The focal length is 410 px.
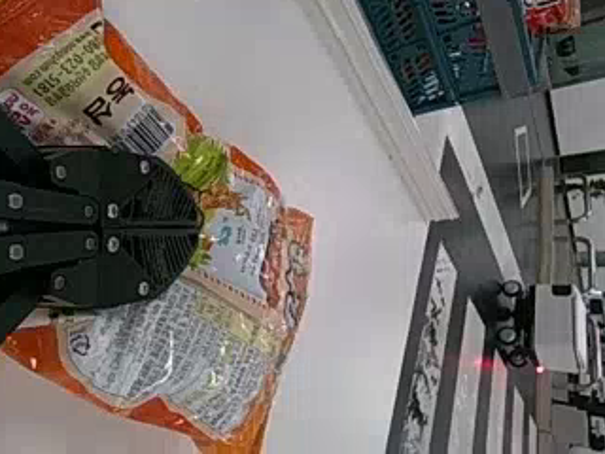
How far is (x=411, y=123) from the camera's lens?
460mm

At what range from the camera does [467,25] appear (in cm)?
42.1

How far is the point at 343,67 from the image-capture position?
402 mm

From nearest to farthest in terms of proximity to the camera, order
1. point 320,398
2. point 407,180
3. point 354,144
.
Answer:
point 320,398, point 354,144, point 407,180

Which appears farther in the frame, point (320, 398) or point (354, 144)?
point (354, 144)

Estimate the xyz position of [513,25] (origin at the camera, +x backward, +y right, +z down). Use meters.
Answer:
(-0.401, 0.213, -0.204)

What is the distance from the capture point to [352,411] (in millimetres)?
370

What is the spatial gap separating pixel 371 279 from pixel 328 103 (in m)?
0.18

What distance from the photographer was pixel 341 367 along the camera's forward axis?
362 millimetres

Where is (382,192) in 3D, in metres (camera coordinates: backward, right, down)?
(-0.449, 0.089, -0.039)

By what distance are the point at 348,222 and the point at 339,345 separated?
0.11m

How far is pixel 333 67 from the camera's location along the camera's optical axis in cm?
38.8

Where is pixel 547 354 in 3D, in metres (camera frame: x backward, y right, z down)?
(-3.645, 2.249, 1.173)

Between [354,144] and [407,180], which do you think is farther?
[407,180]

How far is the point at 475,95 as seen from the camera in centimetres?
47.8

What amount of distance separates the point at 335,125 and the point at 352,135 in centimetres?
2.8

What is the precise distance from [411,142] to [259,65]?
8.98 inches

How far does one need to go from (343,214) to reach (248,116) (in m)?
0.13

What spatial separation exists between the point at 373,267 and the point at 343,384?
0.12 metres

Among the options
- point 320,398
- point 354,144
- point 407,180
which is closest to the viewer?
point 320,398

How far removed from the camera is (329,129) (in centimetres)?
37.7

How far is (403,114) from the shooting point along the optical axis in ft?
1.48

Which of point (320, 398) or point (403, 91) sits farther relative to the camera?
point (403, 91)
